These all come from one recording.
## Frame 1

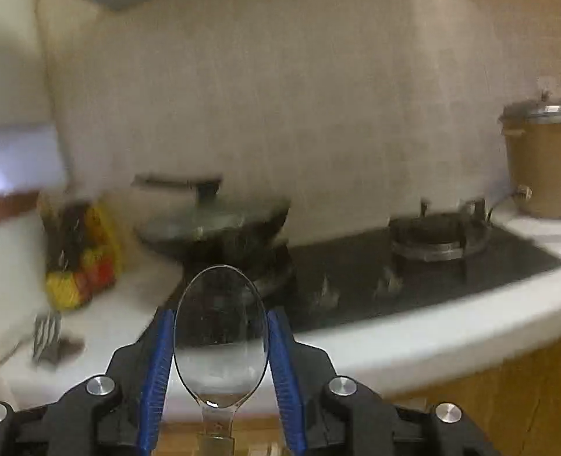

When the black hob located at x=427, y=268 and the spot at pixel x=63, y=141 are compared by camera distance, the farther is the spot at pixel x=63, y=141.
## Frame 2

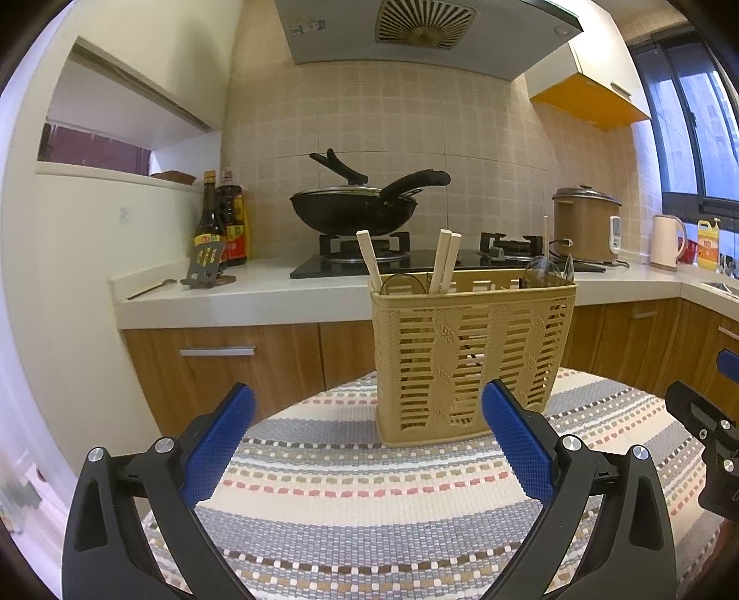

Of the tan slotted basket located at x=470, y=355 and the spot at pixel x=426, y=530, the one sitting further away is the tan slotted basket located at x=470, y=355.
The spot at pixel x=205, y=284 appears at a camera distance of 17.2 inches.
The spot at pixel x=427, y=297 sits 7.7 inches from the camera.
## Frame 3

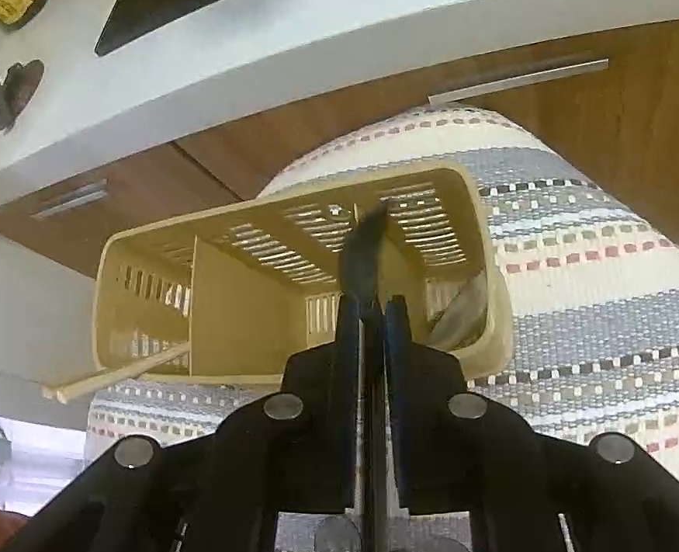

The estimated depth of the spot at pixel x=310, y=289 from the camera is 12.3 inches.
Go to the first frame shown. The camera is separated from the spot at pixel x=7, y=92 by 27.1 inches.
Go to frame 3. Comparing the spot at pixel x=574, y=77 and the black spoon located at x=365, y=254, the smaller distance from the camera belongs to the black spoon located at x=365, y=254.
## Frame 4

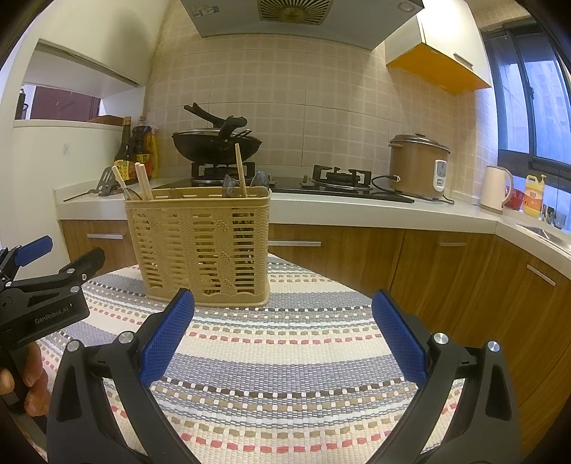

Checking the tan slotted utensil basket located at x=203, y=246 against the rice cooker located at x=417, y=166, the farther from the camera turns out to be the rice cooker.
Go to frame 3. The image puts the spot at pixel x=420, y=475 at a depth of 3.0 inches.
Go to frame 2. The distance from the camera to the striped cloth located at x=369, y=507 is 7.0 inches.
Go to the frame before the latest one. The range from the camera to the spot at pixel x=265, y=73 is 11.8 inches.
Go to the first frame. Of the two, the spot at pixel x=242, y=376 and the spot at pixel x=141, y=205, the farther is the spot at pixel x=141, y=205.
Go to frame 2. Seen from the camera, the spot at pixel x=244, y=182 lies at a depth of 34.5 inches.
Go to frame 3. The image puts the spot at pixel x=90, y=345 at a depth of 29.3 inches.
